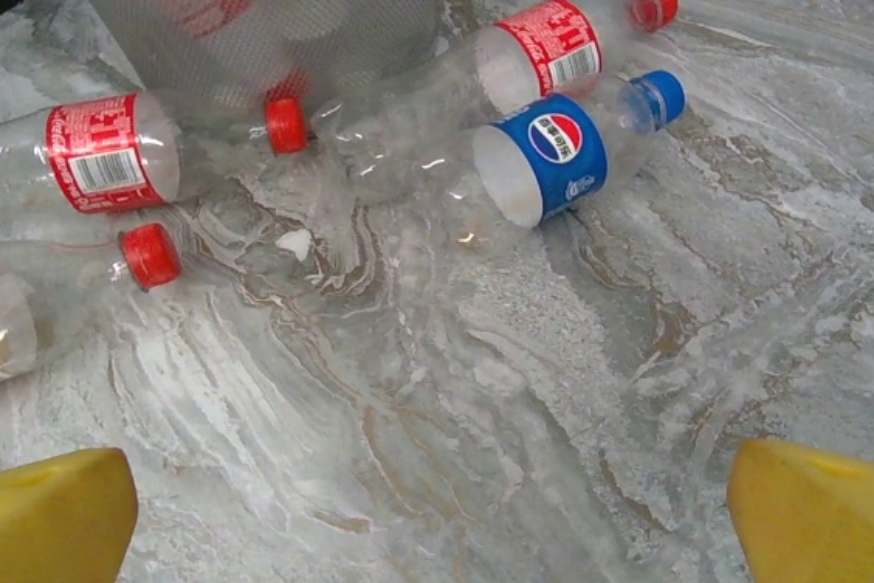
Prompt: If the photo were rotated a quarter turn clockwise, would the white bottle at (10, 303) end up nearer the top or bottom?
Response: top

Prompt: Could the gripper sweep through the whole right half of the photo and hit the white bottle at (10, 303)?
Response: no

